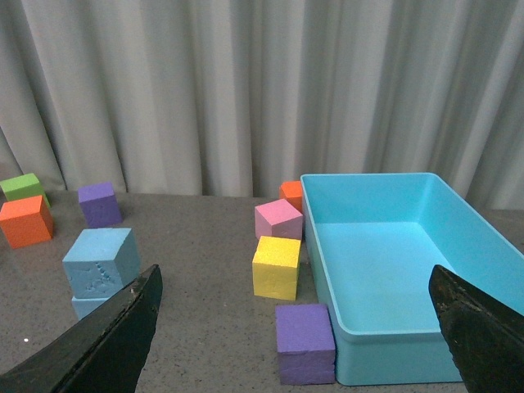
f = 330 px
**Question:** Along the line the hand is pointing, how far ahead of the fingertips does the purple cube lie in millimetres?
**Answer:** To be level with the purple cube, the gripper must still advance 139 mm.

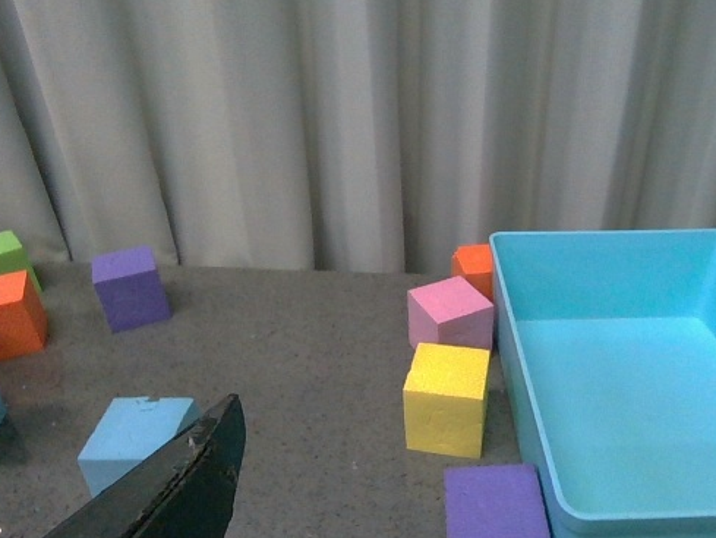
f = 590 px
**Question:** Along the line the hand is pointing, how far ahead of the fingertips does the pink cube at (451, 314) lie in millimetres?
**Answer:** To be level with the pink cube at (451, 314), the gripper must still advance 352 mm.

